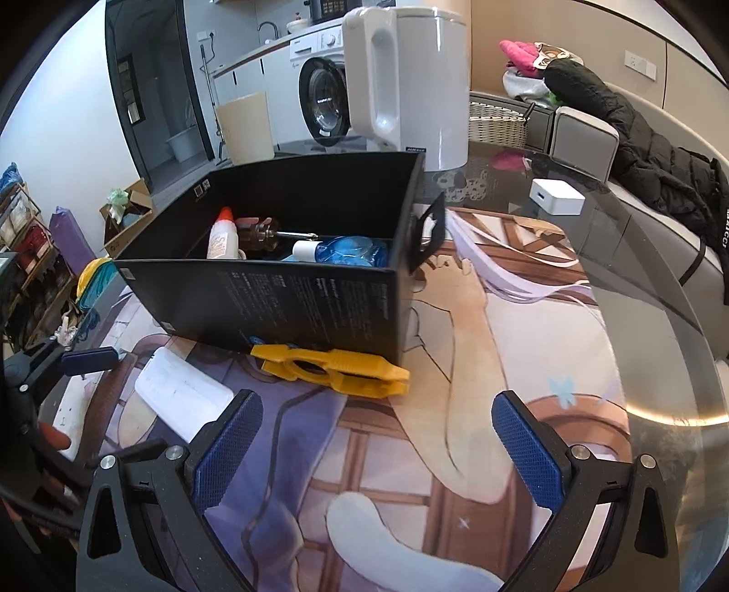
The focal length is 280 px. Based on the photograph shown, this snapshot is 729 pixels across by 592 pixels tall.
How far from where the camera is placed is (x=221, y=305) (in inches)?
4.50

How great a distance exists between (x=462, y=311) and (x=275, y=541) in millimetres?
158

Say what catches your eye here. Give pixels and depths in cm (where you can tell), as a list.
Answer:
- white kettle (406,87): 23.2 cm
- beige cup (246,128): 30.4 cm
- glass table (661,328)
- brown bottle (260,235): 19.5 cm
- blue bottle (351,253): 15.4 cm
- flat white case (182,399): 12.5 cm

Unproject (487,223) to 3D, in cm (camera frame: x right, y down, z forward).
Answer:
(9.6, -8.0, 22.2)

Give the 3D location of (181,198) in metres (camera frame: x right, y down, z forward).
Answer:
(-0.145, -0.087, 0.156)

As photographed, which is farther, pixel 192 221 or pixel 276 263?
pixel 192 221

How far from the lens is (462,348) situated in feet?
0.480

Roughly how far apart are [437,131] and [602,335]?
0.277m

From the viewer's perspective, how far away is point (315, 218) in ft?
0.655

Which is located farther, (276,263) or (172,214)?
(172,214)

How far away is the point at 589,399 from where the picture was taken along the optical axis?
117 millimetres

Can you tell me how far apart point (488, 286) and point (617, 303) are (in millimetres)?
117

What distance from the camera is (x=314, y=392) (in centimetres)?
13.5

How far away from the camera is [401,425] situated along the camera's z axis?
12.2 centimetres

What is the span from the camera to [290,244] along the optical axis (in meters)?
0.208

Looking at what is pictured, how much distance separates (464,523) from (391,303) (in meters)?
0.097

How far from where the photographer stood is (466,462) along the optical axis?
4.24 inches

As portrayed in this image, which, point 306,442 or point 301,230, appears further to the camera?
point 301,230
